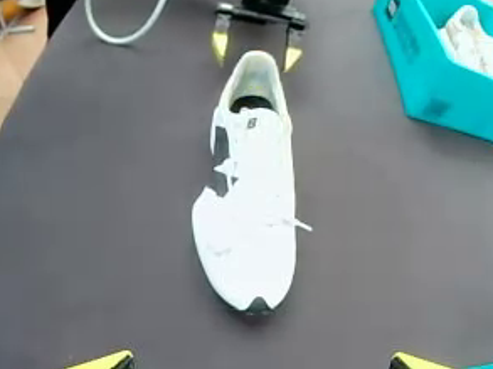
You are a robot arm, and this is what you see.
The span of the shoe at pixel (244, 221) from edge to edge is 98 mm.
